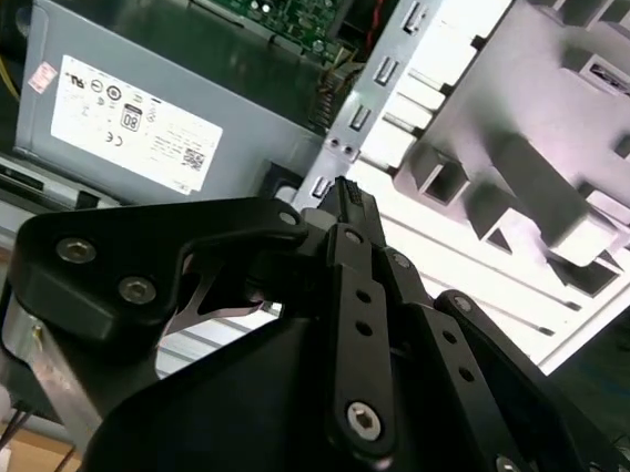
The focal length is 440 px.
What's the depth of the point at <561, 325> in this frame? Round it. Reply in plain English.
Relative to the camera, the point at <561, 325> sits at a depth of 46cm.
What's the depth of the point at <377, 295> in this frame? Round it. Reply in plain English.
Relative to the camera, the point at <377, 295> sits at a depth of 10cm.
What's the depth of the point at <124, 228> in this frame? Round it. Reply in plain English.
Relative to the camera, the point at <124, 228> sits at a depth of 9cm.
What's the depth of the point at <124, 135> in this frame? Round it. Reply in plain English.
Relative to the camera, the point at <124, 135> sits at a depth of 22cm.
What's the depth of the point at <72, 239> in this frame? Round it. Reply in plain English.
Relative to the camera, the point at <72, 239> sits at a depth of 8cm.
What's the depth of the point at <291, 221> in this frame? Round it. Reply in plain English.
Relative to the camera, the point at <291, 221> sits at a depth of 12cm.
